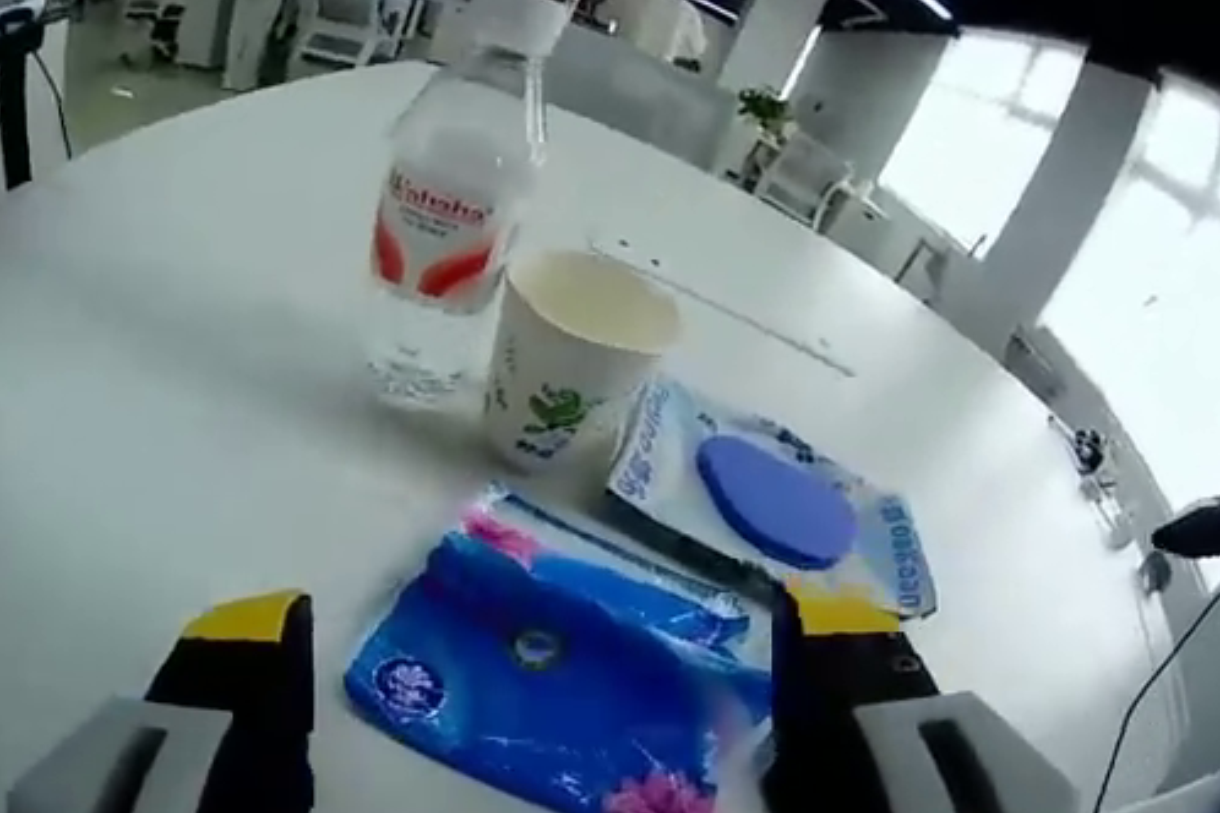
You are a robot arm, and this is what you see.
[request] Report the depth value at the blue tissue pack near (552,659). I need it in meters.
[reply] Close to 0.147 meters.
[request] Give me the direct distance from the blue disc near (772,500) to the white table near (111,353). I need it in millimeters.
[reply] Somewhere around 342 millimeters.
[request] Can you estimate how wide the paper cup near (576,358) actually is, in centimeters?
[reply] Best guess: 5.9 centimeters.
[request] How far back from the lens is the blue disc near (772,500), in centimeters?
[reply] It's roughly 24.7 centimeters from the lens.
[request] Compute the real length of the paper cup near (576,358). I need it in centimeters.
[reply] I'd put the paper cup near (576,358) at 9.0 centimeters.
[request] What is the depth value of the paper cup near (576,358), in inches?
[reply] Approximately 7.0 inches.
